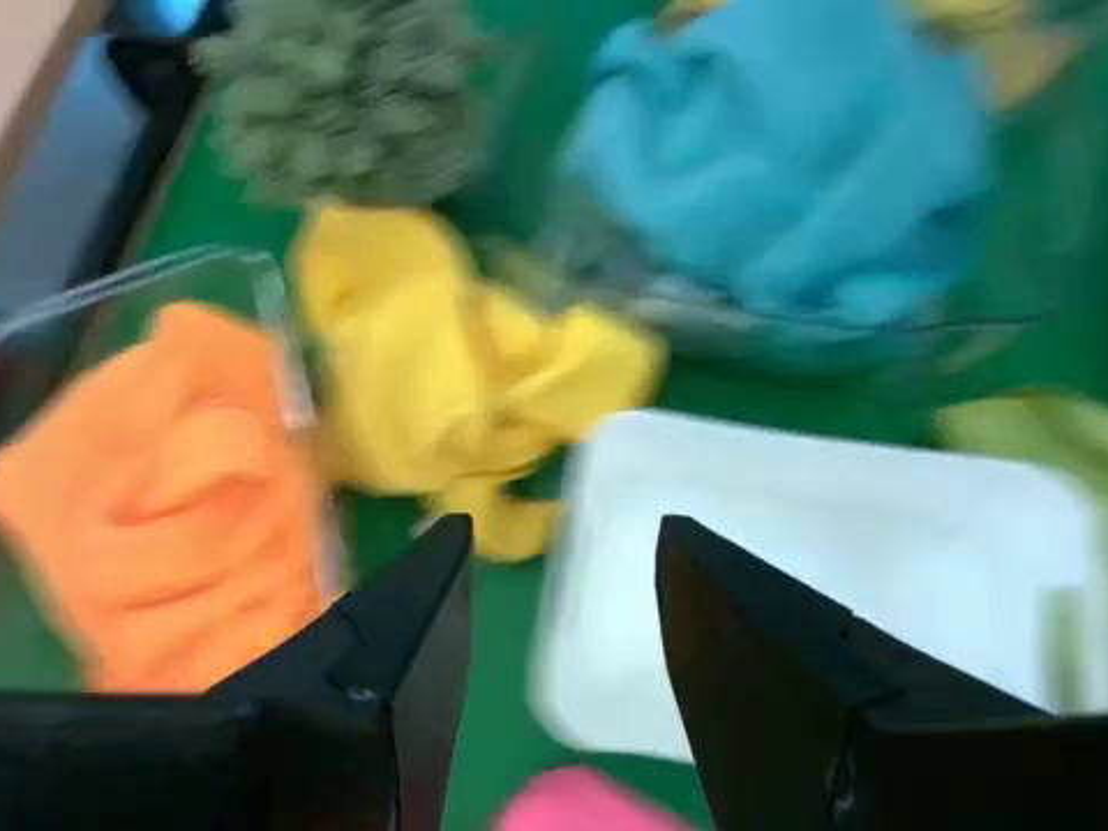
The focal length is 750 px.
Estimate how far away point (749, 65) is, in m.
0.35
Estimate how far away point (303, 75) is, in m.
0.36
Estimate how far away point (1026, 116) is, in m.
0.43
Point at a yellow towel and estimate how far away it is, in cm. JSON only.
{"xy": [446, 370], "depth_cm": 36.0}
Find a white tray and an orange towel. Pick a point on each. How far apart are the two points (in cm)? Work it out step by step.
White tray: pixel (862, 578), depth ≈ 34.8 cm
Orange towel: pixel (158, 513), depth ≈ 30.1 cm
Difference in the image plane ≈ 31.2 cm
Depth difference = 34.8 - 30.1 = 4.7 cm
Total distance = sqrt(difference in the image plane^2 + depth difference^2) = sqrt(31.2^2 + 4.7^2) = 31.6 cm
